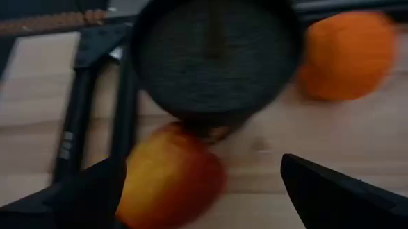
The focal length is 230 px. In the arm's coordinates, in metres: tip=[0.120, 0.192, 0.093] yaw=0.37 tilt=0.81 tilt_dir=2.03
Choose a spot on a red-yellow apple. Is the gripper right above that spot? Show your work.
Red-yellow apple: at (168, 182)
Where the gripper would land: (208, 190)
Error right in the picture ≈ -0.028 m
Error up in the picture ≈ 0.003 m
Picture right, in the arm's axes = (cos(yaw), sin(yaw)) = (cos(0.37), sin(0.37)) = (0.932, 0.362)
Picture up, in the arm's axes = (-sin(yaw), cos(yaw)) = (-0.362, 0.932)
Move = error right × picture right + error up × picture up = -0.028 × (0.932, 0.362) + 0.003 × (-0.362, 0.932) = (-0.027, -0.007) m
Goal = tip + move = (0.120, 0.192) + (-0.027, -0.007) = (0.093, 0.185) m
Distance to move = √((-0.027)² + (-0.007)²) = 0.028 m
Lined up (within 0.02 m)? 0.028 ≥ 0.02, so no
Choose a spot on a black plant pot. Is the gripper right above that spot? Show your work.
Black plant pot: at (213, 59)
Where the gripper would land: (208, 190)
Error right in the picture ≈ 0.007 m
Error up in the picture ≈ 0.083 m
Picture right, in the arm's axes = (cos(yaw), sin(yaw)) = (cos(0.37), sin(0.37)) = (0.932, 0.362)
Picture up, in the arm's axes = (-sin(yaw), cos(yaw)) = (-0.362, 0.932)
Move = error right × picture right + error up × picture up = 0.007 × (0.932, 0.362) + 0.083 × (-0.362, 0.932) = (-0.024, 0.080) m
Goal = tip + move = (0.120, 0.192) + (-0.024, 0.080) = (0.096, 0.272) m
Distance to move = √((-0.024)² + 0.080²) = 0.084 m
Lined up (within 0.02 m)? 0.084 ≥ 0.02, so no
